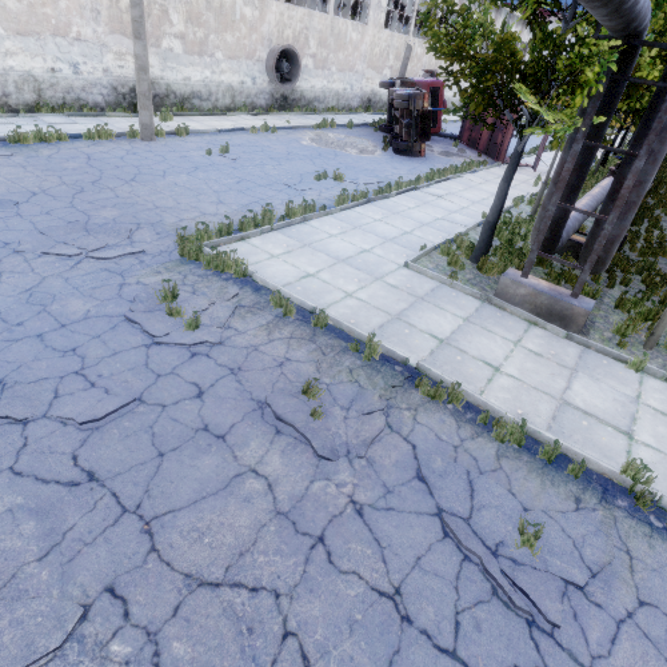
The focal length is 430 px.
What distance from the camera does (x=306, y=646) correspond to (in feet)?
11.6

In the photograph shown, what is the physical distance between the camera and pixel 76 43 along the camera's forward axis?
15908mm

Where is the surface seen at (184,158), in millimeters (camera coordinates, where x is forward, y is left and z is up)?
(14079, 4877, 5844)

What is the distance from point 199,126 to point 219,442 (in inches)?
690

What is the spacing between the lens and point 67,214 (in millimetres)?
9349

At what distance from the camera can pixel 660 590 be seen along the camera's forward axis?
4.19 meters

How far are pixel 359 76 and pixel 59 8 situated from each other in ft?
62.3

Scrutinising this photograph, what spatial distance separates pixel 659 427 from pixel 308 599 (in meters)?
5.60

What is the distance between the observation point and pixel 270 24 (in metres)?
21.5

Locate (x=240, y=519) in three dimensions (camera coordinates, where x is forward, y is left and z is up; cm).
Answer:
(432, 87, -177)

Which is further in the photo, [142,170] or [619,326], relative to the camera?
[142,170]

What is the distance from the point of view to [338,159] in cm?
1710

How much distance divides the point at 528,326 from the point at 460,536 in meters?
4.96

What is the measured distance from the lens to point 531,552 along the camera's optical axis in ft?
14.2

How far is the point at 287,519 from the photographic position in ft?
14.3

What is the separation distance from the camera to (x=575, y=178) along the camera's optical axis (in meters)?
7.50

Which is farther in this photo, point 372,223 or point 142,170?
point 142,170

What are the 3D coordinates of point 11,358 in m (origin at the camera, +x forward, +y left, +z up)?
(5.70, 4.03, -0.28)

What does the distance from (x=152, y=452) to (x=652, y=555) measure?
17.8 feet

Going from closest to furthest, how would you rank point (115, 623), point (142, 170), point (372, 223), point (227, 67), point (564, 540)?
point (115, 623) < point (564, 540) < point (372, 223) < point (142, 170) < point (227, 67)

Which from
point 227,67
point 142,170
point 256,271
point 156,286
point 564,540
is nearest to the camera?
point 564,540

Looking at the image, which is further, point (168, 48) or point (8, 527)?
point (168, 48)

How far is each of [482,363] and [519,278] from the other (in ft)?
8.48
